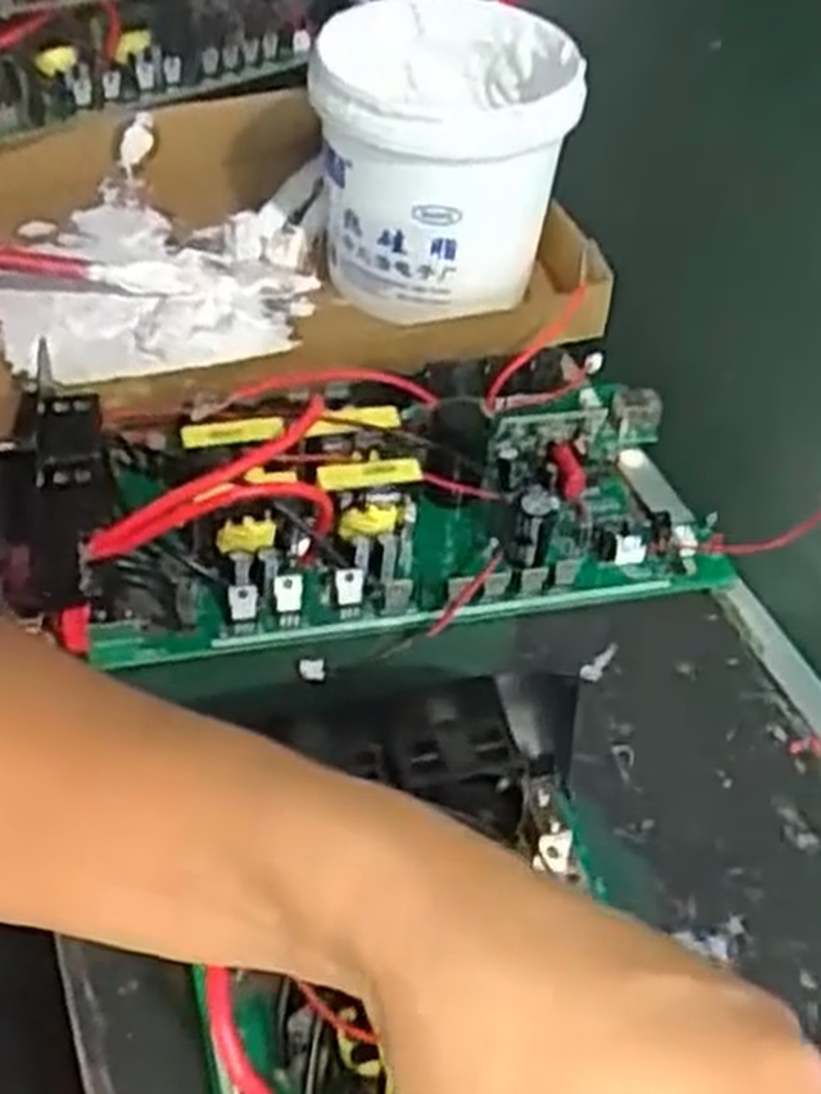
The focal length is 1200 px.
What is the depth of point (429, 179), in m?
0.533
